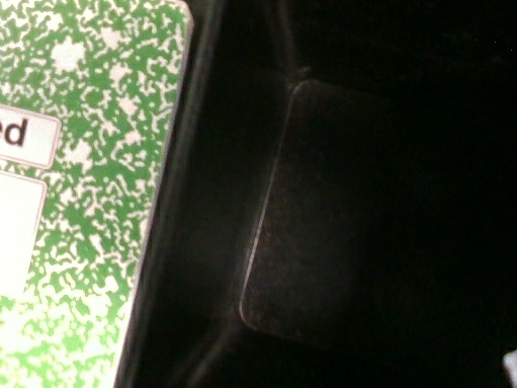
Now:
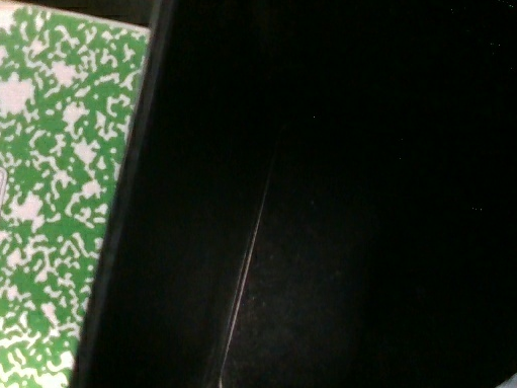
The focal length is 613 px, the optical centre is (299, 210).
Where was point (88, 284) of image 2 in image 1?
[129, 219]
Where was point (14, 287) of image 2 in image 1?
[66, 220]
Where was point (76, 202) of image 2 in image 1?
[120, 148]
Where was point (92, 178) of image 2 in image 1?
[134, 128]
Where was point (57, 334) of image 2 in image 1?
[102, 261]
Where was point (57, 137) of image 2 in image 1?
[104, 92]
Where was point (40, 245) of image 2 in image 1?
[89, 185]
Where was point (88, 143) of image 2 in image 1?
[131, 98]
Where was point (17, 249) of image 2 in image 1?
[69, 188]
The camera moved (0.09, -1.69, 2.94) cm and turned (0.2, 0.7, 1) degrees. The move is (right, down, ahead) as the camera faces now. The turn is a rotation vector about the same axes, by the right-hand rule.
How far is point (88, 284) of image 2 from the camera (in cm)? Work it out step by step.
In image 1: (129, 219)
Lens distortion: small
Corrected for the turn = (129, 219) rotated by (-0.2, -0.7, -1) degrees = (121, 224)
Shift in y = 224 − 284 = -60 px
Pixels from centre = 224 − 210 = 14 px
Depth = (focal length × move down − pixels from centre × move ahead) ÷ shift = (613 × (-1.69) − 14 × 2.94) ÷ (-60) = (-1035.97 − 41.16) ÷ (-60) = -1077.13 ÷ (-60) = 18.0 cm
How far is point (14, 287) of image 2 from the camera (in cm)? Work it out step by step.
In image 1: (66, 220)
Lens distortion: small
Corrected for the turn = (66, 220) rotated by (-0.2, -0.7, -1) degrees = (58, 226)
Shift in y = 226 − 287 = -61 px
Pixels from centre = 226 − 210 = 16 px
Depth = (focal length × move down − pixels from centre × move ahead) ÷ shift = (613 × (-1.69) − 16 × 2.94) ÷ (-61) = (-1035.97 − 47.04) ÷ (-61) = -1083.01 ÷ (-61) = 17.8 cm
